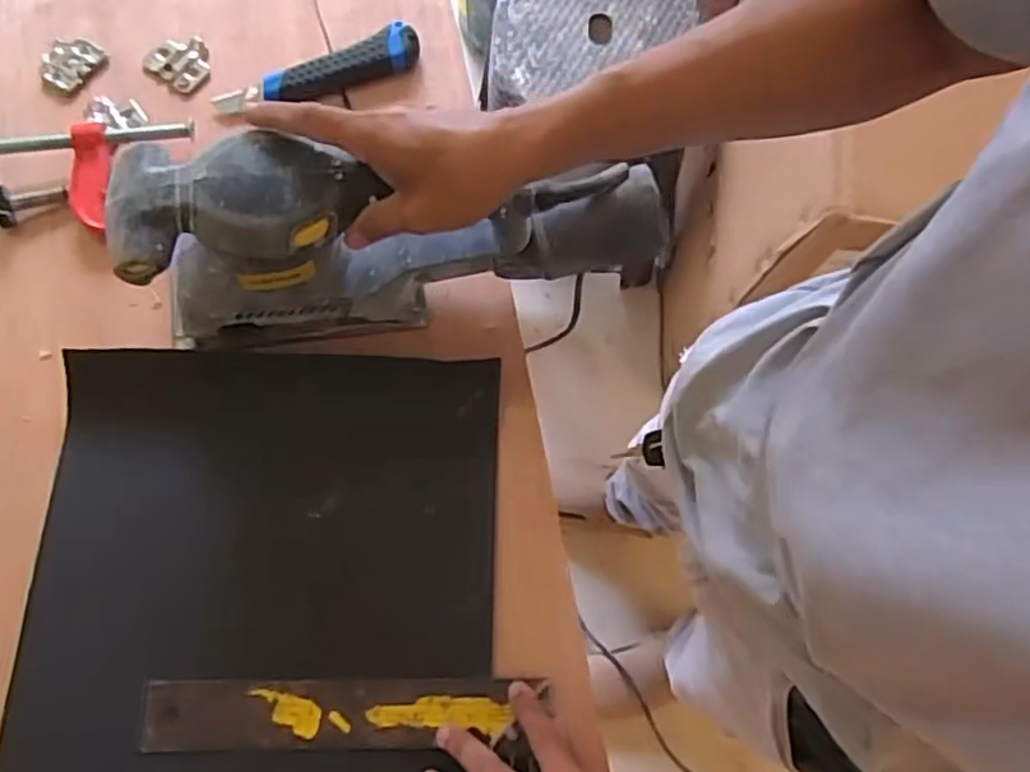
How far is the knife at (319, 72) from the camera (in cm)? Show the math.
Edges: (220, 115), (417, 33)
Actual span parallel to the image plane ≈ 17.6 cm
Span in pixels = √((417 − 220)² + (115 − 33)²) = 213 px
Focal length ≈ 770 px
Depth = focal length × actual span ÷ span in pixels = 770 × 17.6 ÷ 213 = 63.6 cm
